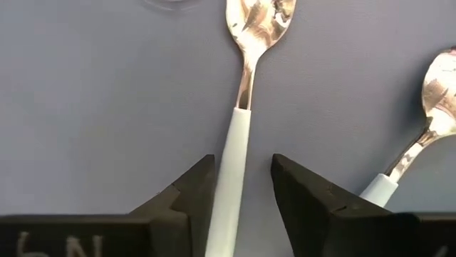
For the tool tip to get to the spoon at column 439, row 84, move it 79 mm right, 38 mm up and 1 mm forward.
